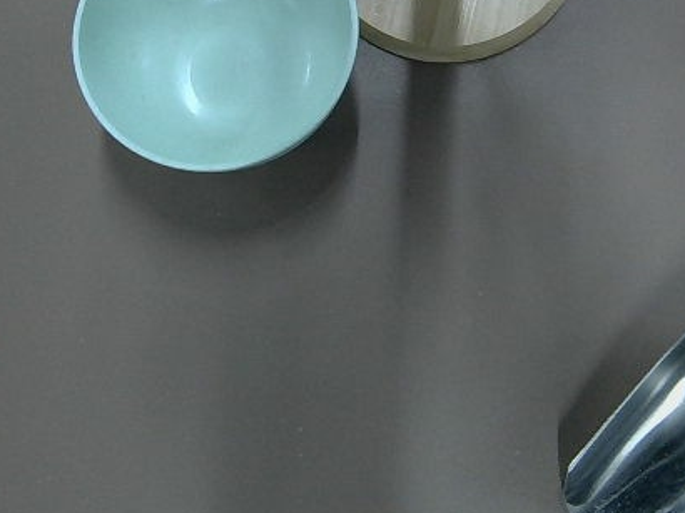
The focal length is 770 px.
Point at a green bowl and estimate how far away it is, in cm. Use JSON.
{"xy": [218, 15], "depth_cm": 41.1}
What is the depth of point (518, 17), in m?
0.407
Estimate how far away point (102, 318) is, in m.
0.395
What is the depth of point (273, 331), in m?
0.390
